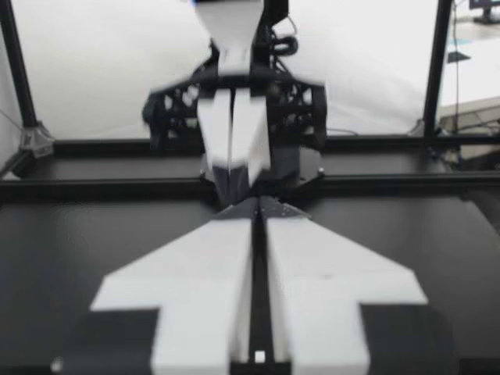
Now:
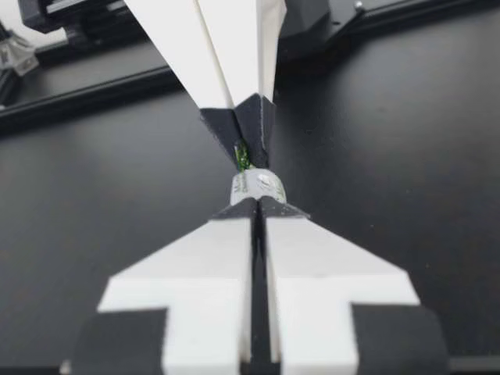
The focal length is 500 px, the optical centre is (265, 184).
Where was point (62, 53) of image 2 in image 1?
[75, 149]
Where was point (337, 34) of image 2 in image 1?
[303, 185]
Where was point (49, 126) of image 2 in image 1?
[55, 202]
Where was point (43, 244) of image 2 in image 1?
[34, 291]
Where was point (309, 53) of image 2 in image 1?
[278, 196]
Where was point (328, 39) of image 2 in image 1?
[296, 187]
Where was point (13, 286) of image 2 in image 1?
[2, 318]
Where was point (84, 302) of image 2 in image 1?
[64, 340]
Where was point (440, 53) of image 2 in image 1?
[373, 218]
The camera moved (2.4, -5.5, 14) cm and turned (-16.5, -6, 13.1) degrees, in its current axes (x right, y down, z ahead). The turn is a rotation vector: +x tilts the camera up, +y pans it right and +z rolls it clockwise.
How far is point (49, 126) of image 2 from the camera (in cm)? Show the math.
In image 1: (55, 202)
Lens distortion: small
Without the rotation = (55, 202) rotated by (16.5, 6, -13.1) degrees = (104, 100)
Disparity in x = 104 - 49 = 55 px
Pixels from centre = 104 - 265 = -161 px
Depth = (focal length × move right - pixels from centre × move ahead) / disparity = (500 × 2.4 - (-161) × 14) / 55 = (1200 - (-2254)) / 55 = 3454 / 55 = 62.8 cm
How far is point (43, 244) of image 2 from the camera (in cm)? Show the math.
In image 1: (34, 291)
Lens distortion: small
Without the rotation = (34, 291) rotated by (16.5, 6, -13.1) degrees = (113, 185)
Disparity in x = 113 - 43 = 70 px
Pixels from centre = 113 - 265 = -152 px
Depth = (focal length × move right - pixels from centre × move ahead) / disparity = (500 × 2.4 - (-152) × 14) / 70 = (1200 - (-2128)) / 70 = 3328 / 70 = 47.5 cm
